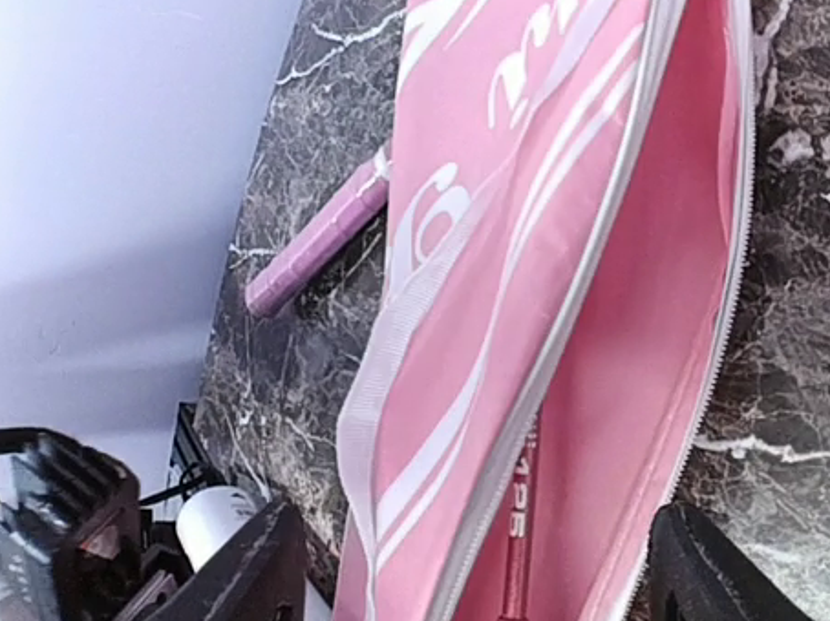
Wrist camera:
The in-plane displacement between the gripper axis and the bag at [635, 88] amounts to 4 cm right and 5 cm up.
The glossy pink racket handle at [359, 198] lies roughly 28 cm from the fingertips.
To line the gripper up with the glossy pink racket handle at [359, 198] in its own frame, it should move 7 cm left and 5 cm down.
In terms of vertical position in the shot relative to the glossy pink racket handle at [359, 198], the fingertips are further down.
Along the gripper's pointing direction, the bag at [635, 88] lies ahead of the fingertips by 9 cm.
